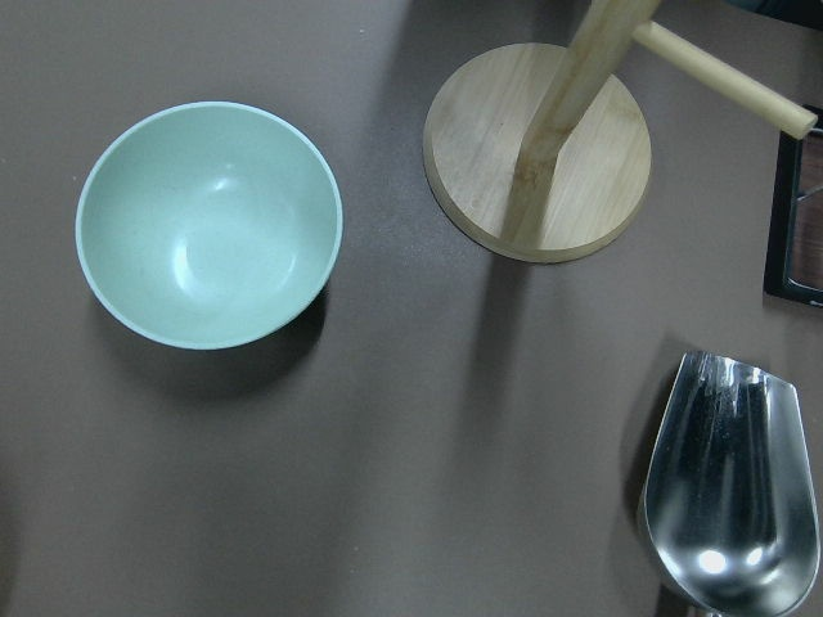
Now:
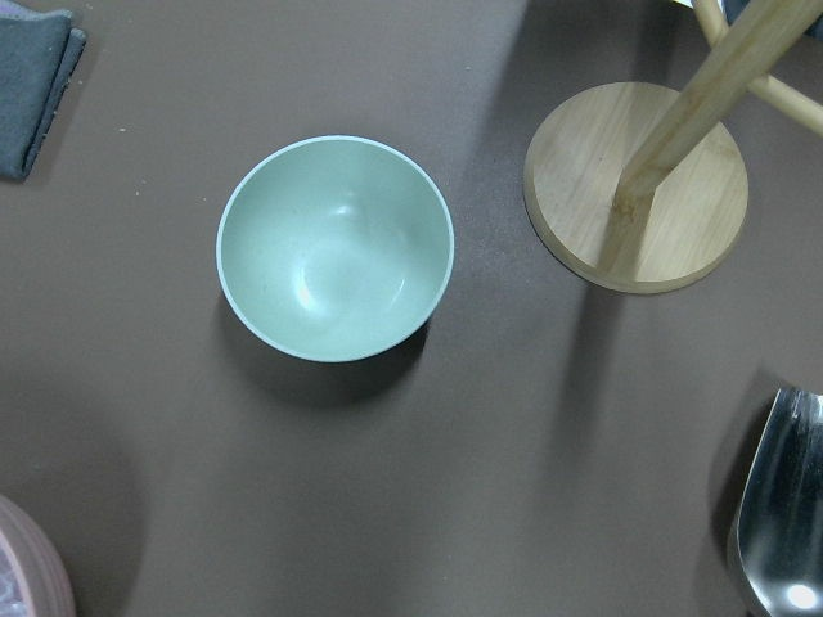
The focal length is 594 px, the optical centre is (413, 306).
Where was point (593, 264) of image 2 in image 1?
[496, 234]
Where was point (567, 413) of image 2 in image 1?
[475, 390]
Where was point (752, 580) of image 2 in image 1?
[661, 549]
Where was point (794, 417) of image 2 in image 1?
[701, 380]
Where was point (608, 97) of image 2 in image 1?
[508, 59]
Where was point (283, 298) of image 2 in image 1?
[162, 284]
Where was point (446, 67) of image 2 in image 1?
[338, 30]
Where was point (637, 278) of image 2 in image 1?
[541, 246]
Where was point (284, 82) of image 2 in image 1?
[160, 49]
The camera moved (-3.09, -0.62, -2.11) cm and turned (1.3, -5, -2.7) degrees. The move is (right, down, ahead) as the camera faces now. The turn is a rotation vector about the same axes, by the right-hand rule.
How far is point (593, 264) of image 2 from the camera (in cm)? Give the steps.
Same point in image 1: (496, 234)
Lens distortion: small
Corrected for the turn = (496, 234) rotated by (-1.3, 5, 2.7) degrees = (552, 252)
Disparity in x = 552 - 593 = -41 px
Pixels from centre = 552 - 413 = 139 px
Depth = (focal length · move right - pixels from centre · move ahead) / disparity = (594 · (-3.09) - 139 · (-2.11)) / (-41) = (-1835.46 - (-293.29)) / (-41) = -1542.17 / (-41) = 37.6 cm
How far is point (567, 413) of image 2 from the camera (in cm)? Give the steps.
Same point in image 1: (475, 390)
Lens distortion: small
Corrected for the turn = (475, 390) rotated by (-1.3, 5, 2.7) degrees = (524, 409)
Disparity in x = 524 - 567 = -43 px
Pixels from centre = 524 - 413 = 111 px
Depth = (focal length · move right - pixels from centre · move ahead) / disparity = (594 · (-3.09) - 111 · (-2.11)) / (-43) = (-1835.46 - (-234.21)) / (-43) = -1601.25 / (-43) = 37.2 cm
